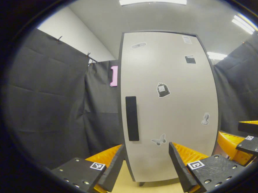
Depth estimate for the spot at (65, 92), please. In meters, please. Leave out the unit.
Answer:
0.873
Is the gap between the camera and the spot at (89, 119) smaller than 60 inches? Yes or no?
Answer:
Yes.
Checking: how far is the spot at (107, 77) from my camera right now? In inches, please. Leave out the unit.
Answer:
48.4
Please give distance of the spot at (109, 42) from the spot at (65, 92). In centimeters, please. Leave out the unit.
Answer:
224.0
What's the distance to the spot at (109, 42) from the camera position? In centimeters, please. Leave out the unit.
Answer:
228.8
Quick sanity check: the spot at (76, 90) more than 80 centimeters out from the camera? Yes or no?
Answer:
Yes.
